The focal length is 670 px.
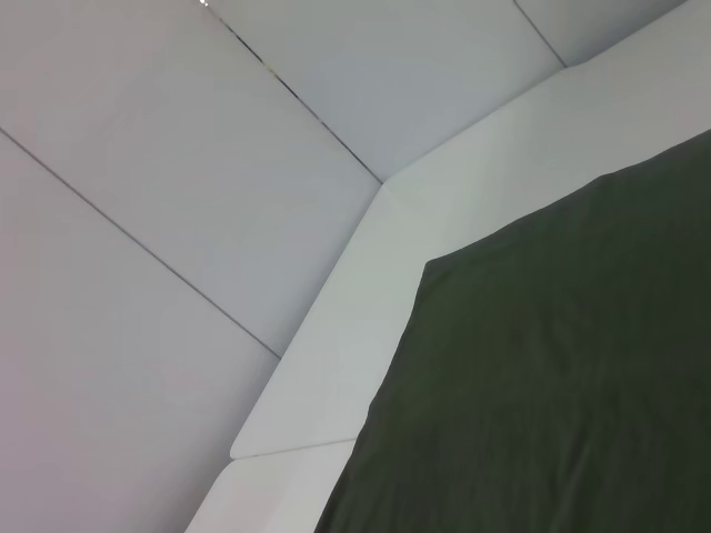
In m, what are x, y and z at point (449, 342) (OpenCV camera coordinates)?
(0.086, 0.073, 0.665)

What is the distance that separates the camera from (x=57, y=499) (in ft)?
2.68

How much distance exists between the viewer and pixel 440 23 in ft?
3.13

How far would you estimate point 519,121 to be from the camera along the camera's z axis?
36.94 inches

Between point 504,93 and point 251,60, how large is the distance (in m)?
0.41

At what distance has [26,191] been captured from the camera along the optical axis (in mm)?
869

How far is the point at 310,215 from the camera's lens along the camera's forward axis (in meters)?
1.11

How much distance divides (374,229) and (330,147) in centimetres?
18.1

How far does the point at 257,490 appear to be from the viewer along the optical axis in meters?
0.77

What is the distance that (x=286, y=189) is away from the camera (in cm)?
109.6

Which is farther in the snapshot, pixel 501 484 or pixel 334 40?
pixel 334 40

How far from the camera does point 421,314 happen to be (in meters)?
0.75

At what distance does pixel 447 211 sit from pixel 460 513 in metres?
0.50

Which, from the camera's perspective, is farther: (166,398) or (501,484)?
(166,398)

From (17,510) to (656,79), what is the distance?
2.848 ft

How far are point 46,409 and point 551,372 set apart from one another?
62.2cm

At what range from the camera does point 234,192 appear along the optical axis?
1.04 m

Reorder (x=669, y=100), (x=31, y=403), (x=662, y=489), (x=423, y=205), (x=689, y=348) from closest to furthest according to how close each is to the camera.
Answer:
1. (x=662, y=489)
2. (x=689, y=348)
3. (x=669, y=100)
4. (x=31, y=403)
5. (x=423, y=205)

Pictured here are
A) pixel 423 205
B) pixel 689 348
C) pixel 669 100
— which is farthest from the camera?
pixel 423 205

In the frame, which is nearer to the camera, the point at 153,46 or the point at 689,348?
the point at 689,348

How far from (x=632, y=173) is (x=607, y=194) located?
0.095 ft

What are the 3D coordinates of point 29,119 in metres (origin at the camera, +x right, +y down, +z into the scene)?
(-0.433, -0.195, 0.885)

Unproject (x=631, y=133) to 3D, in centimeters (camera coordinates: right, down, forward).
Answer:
(27.2, -13.7, 68.6)
